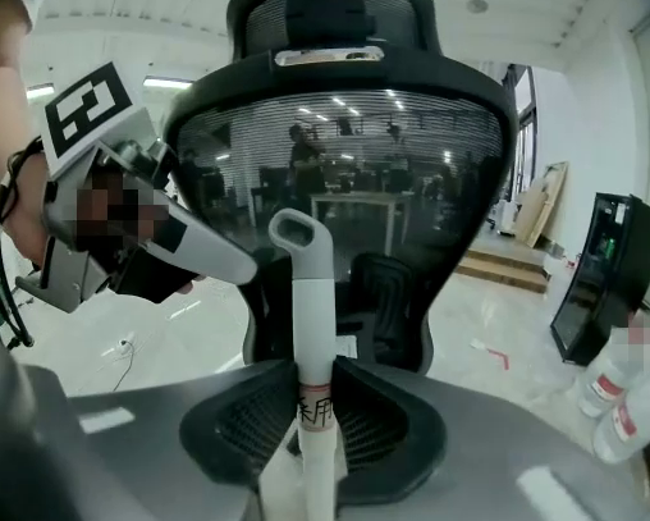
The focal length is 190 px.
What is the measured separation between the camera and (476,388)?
738mm

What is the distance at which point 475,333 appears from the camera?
1.10 m

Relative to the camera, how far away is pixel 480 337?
106.1cm

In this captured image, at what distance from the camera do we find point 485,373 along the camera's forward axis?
807 millimetres

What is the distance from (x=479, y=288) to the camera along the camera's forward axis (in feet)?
5.33

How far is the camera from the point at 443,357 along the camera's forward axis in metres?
0.96

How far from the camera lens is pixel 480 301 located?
1433 millimetres

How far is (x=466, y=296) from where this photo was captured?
1.52m
